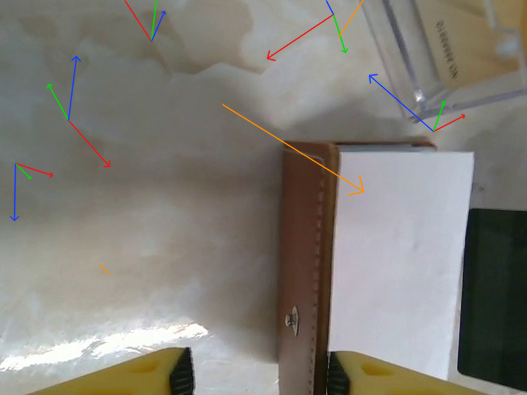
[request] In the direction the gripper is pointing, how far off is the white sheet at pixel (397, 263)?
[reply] 5.4 cm.
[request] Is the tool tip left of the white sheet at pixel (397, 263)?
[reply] Yes.
